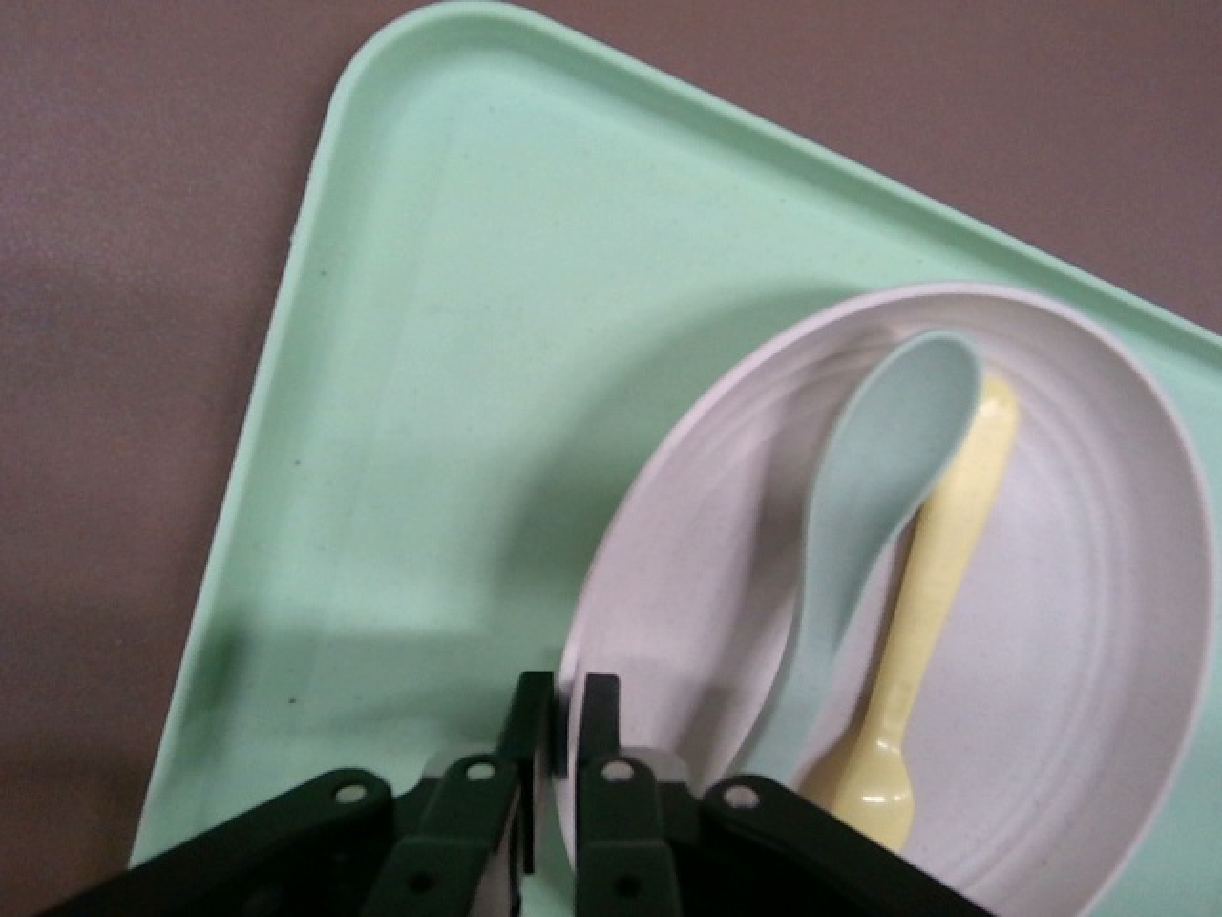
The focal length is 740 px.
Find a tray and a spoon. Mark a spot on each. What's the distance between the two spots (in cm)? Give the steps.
Tray: at (548, 237), depth: about 16.7 cm
Spoon: at (902, 425), depth: about 17.8 cm
Gap across the image: about 9.4 cm
Depth gap = 17.8 - 16.7 = 1.1 cm
Straight-line distance = sqrt(gap across the image^2 + depth gap^2) = sqrt(9.4^2 + 1.1^2) = 9.5 cm
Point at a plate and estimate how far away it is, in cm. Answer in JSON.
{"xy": [1054, 711], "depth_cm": 21.4}
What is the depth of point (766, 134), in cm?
16.8
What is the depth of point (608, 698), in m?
0.148
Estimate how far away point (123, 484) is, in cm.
15.0
